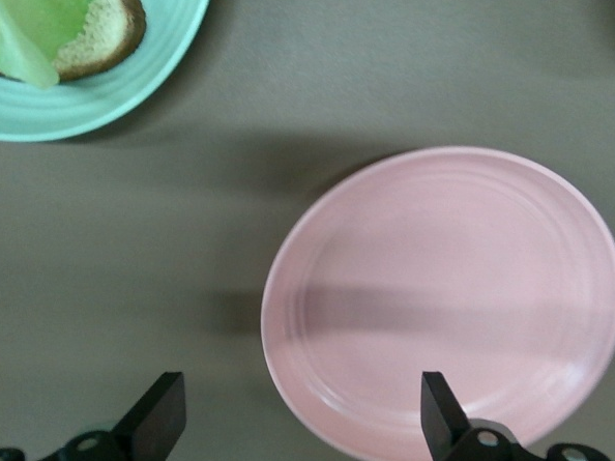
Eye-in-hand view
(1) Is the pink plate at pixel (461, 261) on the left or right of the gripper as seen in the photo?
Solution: right
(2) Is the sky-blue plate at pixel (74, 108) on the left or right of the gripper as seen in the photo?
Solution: left
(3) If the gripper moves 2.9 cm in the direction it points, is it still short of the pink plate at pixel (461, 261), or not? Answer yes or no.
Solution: yes
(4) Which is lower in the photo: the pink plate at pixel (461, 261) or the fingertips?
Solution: the fingertips
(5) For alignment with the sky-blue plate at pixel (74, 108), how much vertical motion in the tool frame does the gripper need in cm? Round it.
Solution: up: 12 cm
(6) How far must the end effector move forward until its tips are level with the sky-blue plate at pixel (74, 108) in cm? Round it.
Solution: 4 cm
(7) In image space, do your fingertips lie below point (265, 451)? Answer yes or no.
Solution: no
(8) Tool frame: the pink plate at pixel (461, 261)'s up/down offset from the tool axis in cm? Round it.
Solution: up: 4 cm
